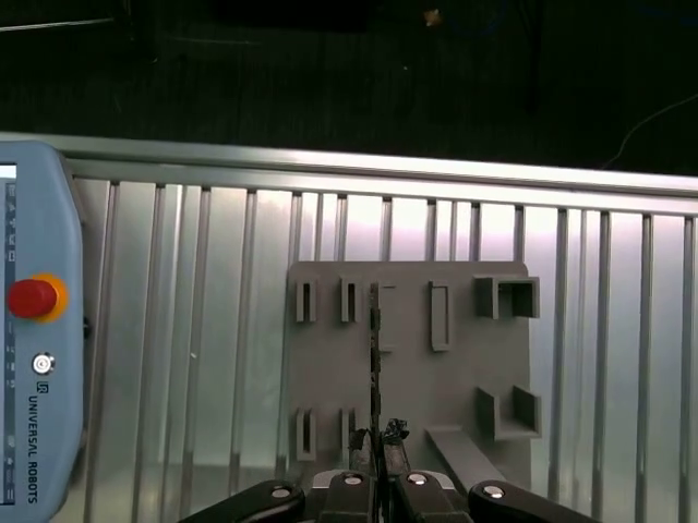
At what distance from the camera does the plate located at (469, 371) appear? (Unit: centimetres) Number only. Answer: 37.0
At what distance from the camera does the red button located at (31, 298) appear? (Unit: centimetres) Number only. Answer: 30.4
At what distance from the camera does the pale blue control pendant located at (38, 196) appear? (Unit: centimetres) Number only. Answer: 32.9
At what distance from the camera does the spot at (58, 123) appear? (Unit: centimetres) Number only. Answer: 116.2
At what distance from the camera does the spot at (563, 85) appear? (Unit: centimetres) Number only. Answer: 123.2
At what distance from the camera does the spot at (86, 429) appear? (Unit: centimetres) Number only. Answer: 36.2
